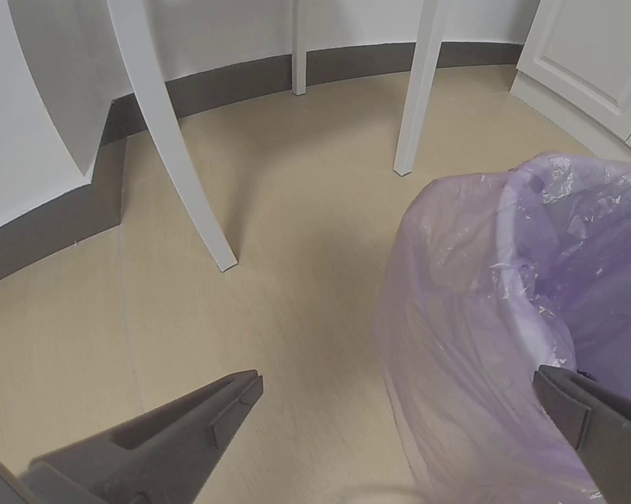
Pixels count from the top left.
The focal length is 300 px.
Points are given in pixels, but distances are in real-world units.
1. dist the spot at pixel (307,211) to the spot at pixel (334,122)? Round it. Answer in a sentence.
Measured in 3D, the distance from the spot at pixel (307,211) to the spot at pixel (334,122) is 26 cm.
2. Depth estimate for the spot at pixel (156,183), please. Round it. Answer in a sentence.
The spot at pixel (156,183) has a depth from the camera of 52 cm.
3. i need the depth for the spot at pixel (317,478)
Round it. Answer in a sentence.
In this image, the depth of the spot at pixel (317,478) is roughly 26 cm.
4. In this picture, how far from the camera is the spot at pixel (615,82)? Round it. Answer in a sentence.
From the lens, the spot at pixel (615,82) is about 39 cm away.
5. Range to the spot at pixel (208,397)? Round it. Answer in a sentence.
The camera sees the spot at pixel (208,397) at a depth of 8 cm.
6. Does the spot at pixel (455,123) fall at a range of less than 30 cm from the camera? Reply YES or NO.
NO
